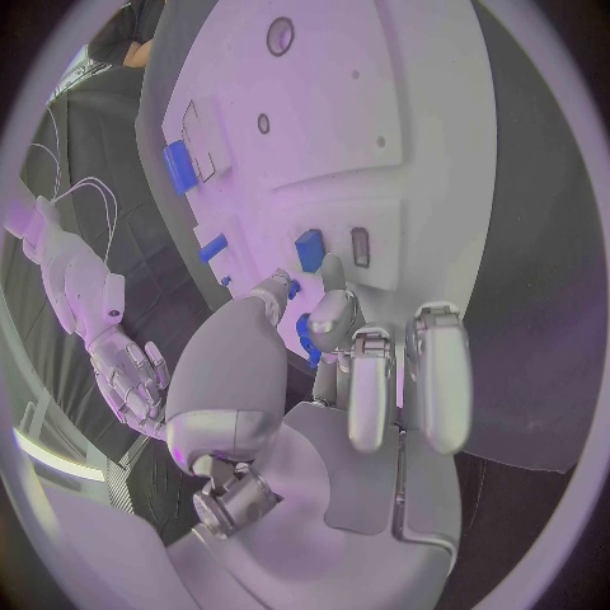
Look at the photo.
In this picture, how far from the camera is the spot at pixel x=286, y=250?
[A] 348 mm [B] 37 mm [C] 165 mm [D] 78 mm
[C] 165 mm
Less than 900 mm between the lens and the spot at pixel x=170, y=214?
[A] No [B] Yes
[B] Yes
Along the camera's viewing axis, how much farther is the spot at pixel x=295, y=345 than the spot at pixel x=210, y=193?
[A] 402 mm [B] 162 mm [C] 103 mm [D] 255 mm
[C] 103 mm
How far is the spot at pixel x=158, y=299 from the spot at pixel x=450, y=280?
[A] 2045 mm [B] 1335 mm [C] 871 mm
[B] 1335 mm
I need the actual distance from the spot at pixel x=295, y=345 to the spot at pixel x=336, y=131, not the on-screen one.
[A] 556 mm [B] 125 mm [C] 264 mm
[C] 264 mm
